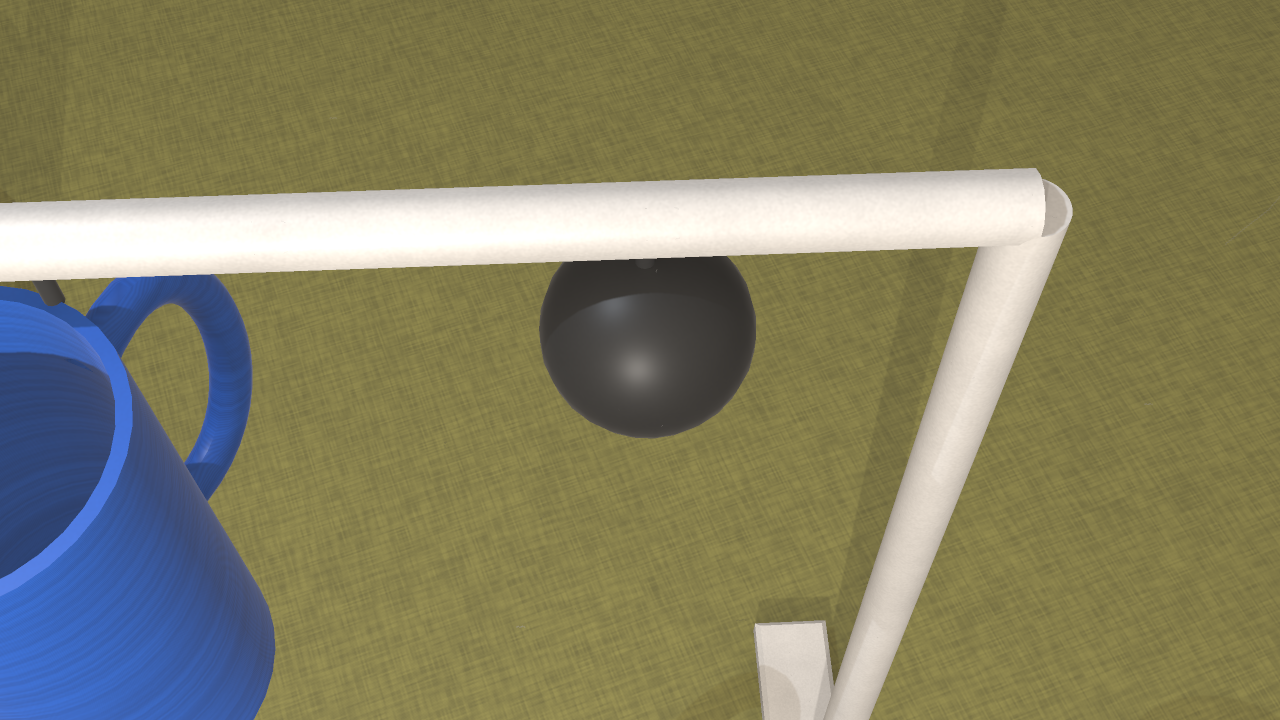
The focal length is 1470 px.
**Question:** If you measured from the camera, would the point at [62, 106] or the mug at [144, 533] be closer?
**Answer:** The mug at [144, 533].

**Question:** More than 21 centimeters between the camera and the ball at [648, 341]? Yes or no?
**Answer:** Yes.

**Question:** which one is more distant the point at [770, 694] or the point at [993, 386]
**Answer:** The point at [770, 694].

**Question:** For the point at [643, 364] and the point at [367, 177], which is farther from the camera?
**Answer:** The point at [367, 177].

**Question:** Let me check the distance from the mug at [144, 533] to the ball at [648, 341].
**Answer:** 9.8 centimeters.

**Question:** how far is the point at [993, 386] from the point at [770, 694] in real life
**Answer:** 32.7 centimeters.

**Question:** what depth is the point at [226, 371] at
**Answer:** 34.1 centimeters.

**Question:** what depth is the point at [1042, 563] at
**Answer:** 64.9 centimeters.

